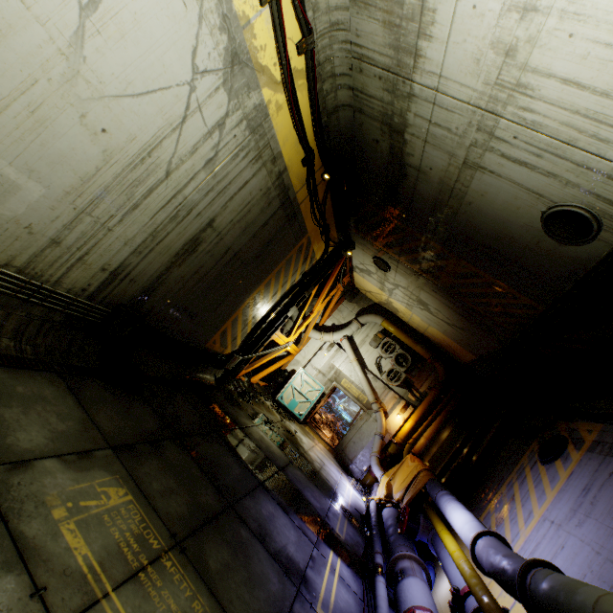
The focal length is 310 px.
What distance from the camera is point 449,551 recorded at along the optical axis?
577cm

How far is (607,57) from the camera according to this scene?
332 centimetres

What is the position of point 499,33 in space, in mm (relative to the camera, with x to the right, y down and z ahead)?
(2391, -3388, 3797)

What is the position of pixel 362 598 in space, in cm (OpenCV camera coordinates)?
(102, 529, 556)

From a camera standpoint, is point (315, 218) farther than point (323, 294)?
No

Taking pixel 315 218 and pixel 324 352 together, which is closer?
pixel 315 218

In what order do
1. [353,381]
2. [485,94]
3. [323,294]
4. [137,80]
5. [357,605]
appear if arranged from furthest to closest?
[353,381], [323,294], [357,605], [485,94], [137,80]

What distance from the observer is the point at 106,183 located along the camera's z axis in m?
4.11

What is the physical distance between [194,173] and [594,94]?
5.44 m

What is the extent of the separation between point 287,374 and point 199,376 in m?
7.29

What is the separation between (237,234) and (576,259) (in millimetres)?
6588

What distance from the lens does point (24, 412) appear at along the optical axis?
3.53 m

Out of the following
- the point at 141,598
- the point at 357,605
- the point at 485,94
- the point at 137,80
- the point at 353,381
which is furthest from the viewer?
the point at 353,381

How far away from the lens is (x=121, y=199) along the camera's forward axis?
4387 mm

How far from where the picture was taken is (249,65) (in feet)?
15.1

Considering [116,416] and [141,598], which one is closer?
[141,598]

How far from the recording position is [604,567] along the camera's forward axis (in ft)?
14.3

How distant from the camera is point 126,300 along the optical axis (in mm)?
5551

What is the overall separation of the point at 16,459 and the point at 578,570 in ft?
24.9

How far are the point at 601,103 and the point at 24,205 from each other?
6.93m

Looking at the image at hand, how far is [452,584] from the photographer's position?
5715 millimetres

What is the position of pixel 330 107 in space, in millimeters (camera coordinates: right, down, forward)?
(517, -4210, 6492)

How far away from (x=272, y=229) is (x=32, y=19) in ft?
16.9
